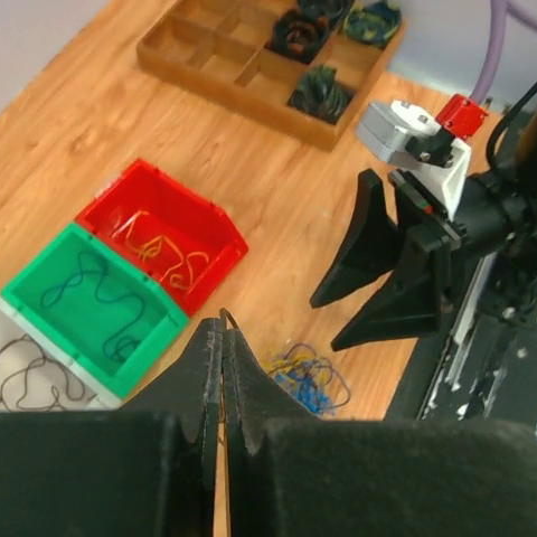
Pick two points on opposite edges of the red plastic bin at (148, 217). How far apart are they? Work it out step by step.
True span ≈ 18.3 cm
Edges: (111, 184), (223, 277)
Span in pixels = √((223 - 111)² + (277 - 184)²) = 146 px
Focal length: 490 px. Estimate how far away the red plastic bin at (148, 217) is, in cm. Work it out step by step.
Depth = focal length · true span / span in pixels = 490 · 18.3 / 146 = 61.4 cm
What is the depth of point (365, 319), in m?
0.35
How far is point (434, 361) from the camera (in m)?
0.58
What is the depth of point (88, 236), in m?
0.57
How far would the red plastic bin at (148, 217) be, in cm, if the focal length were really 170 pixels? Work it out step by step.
Depth = focal length · true span / span in pixels = 170 · 18.3 / 146 = 21.3 cm
